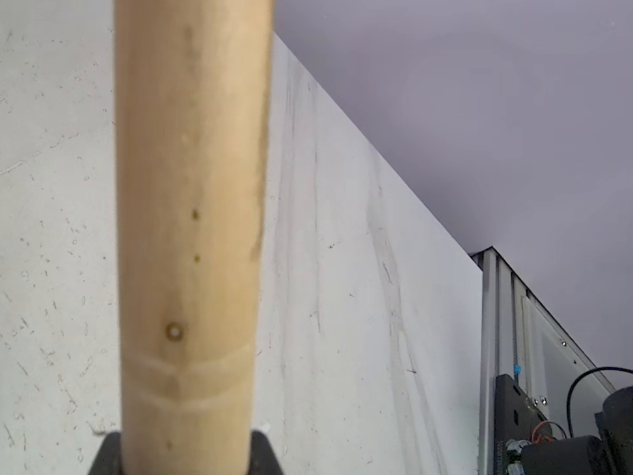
What's the depth of the sickle at (193, 162) in this frame? (Unit: centimetres) Answer: 5.3 cm
Give the 3D distance separating pixel (446, 283) and the sickle at (193, 162). (Unit: centimetres) Answer: 52.5 cm
Which is more close to camera, pixel (41, 294) or pixel (581, 262)? Answer: pixel (41, 294)
Checking: how far is pixel (562, 64) from my camera right now? (Unit: centimetres) Answer: 56.4 cm
How far back from the lens is pixel (446, 283)? (Unit: centimetres) Answer: 55.3 cm
Give the 3D distance separating pixel (87, 287) and pixel (562, 64). (Unit: centimetres) Answer: 55.1 cm
